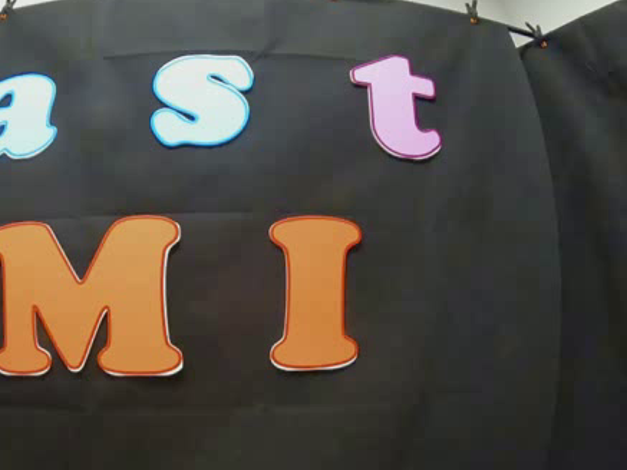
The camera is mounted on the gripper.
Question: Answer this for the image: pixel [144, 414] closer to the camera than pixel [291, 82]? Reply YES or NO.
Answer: YES

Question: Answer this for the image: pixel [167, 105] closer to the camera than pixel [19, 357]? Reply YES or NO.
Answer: NO

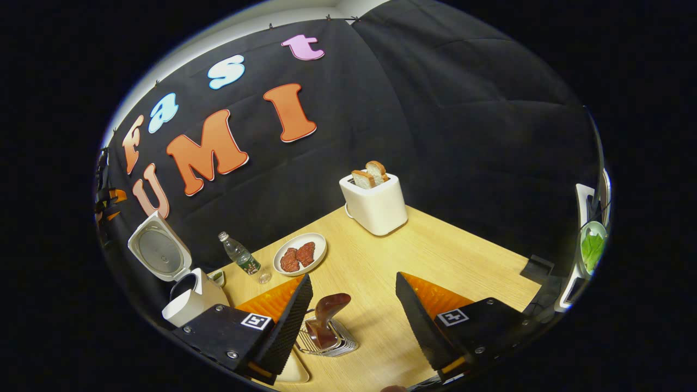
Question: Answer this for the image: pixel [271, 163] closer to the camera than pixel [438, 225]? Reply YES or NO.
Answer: NO

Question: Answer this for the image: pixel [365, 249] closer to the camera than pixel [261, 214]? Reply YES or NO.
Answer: YES

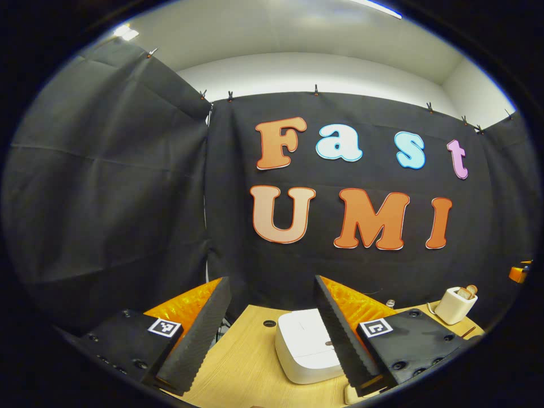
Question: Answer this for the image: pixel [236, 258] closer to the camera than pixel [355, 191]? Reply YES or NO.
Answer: NO

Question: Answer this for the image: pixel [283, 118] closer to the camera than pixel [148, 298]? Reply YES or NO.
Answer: NO

